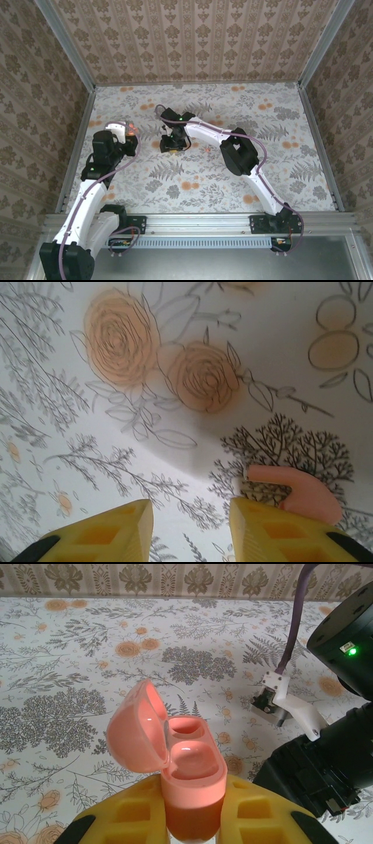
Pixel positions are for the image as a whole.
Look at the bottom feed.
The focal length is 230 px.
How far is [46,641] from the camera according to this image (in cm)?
37.8

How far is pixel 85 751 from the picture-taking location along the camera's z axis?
28.3 centimetres

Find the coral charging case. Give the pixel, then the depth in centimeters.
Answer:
(192, 768), 7.6 centimeters

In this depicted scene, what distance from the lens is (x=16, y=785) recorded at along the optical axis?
25.1 cm

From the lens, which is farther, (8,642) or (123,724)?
(8,642)

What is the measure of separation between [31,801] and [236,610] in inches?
19.47

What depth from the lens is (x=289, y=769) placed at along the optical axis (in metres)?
0.201

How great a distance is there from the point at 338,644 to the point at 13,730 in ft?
1.164

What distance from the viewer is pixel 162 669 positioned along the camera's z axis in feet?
1.238

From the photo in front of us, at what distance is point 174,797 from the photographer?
67 millimetres

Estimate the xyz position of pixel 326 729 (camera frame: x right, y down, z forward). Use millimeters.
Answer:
(123, 22, 201)

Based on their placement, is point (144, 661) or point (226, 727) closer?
point (226, 727)

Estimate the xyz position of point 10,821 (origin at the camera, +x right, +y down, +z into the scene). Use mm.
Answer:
(-182, 121, 231)

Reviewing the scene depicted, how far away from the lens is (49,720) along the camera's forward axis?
0.982 ft

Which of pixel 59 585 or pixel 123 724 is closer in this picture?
pixel 123 724

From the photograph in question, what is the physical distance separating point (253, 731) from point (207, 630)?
0.752 ft

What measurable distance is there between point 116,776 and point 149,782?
21.1 centimetres

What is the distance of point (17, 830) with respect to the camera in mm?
228
